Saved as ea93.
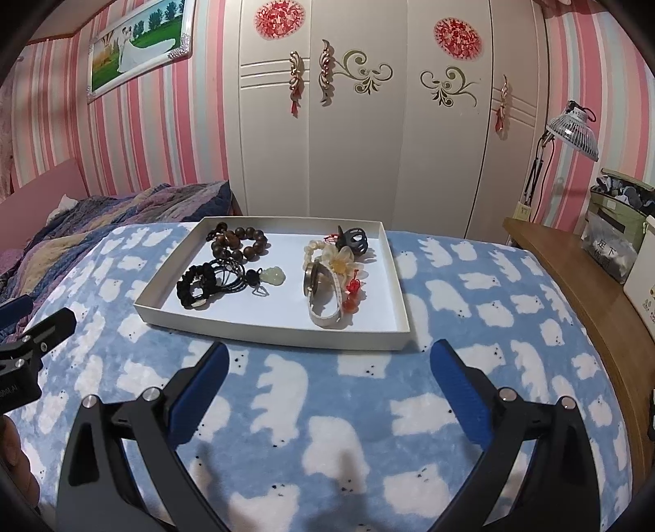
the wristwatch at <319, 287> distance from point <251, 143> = 95.1 cm.
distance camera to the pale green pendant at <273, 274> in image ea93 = 34.3 cm.
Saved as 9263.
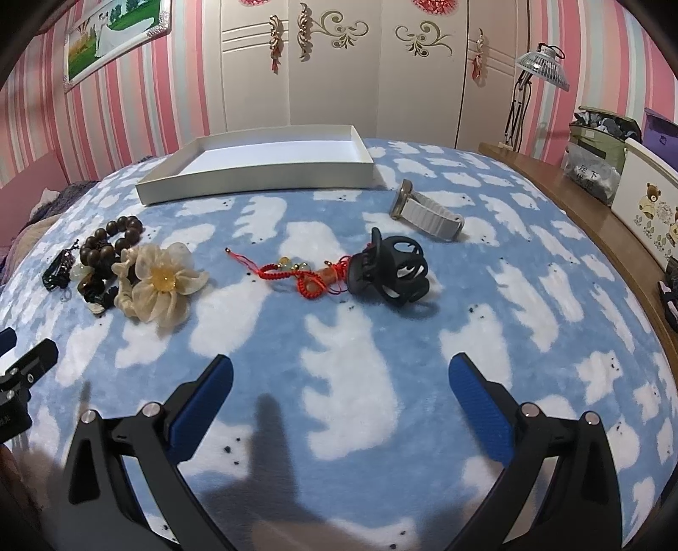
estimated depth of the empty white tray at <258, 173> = 28.3 cm.
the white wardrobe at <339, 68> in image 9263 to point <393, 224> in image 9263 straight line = 105.9 cm.
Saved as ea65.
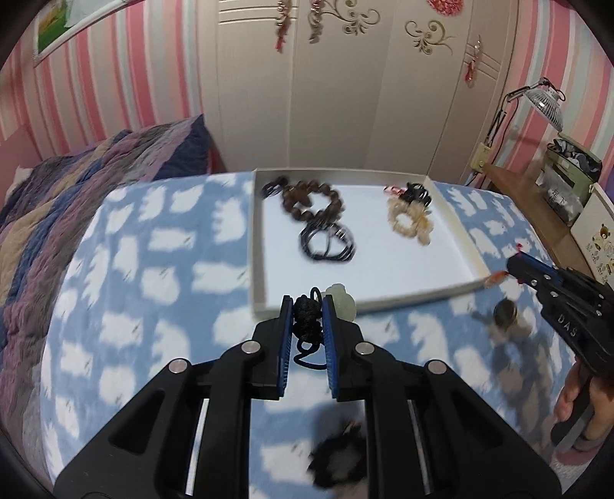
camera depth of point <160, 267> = 26.9 cm.
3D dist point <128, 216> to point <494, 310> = 61.4 cm.
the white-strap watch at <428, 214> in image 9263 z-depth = 22.2 cm.
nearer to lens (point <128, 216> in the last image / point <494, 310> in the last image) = Point <494, 310> in the last image.
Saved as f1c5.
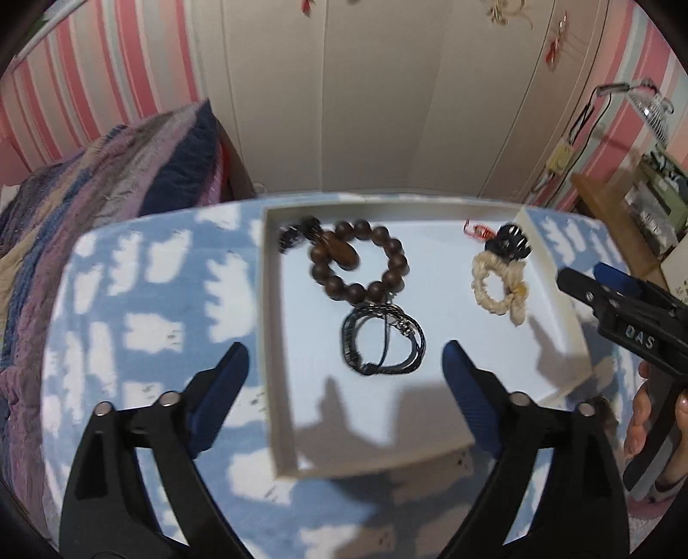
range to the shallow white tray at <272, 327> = 22.4 cm.
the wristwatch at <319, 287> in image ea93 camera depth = 34.0 cm.
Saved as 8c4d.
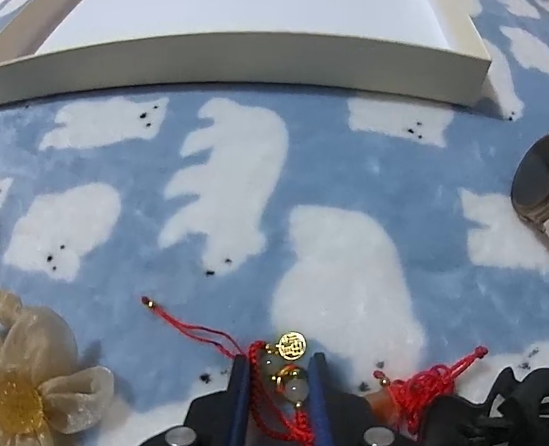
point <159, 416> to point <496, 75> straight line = 26.4 cm.
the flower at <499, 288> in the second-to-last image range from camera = 26.4 cm.
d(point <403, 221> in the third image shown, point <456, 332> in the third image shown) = 19.6 cm.
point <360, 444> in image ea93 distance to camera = 17.9 cm.
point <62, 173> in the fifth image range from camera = 17.5 cm.
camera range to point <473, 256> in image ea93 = 40.9 cm.
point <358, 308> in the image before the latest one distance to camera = 23.0 cm.
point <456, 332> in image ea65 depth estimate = 24.9 cm.
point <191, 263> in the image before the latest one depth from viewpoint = 24.6 cm.
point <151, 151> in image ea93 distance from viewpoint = 154.3 cm.
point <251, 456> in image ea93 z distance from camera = 16.3 cm.
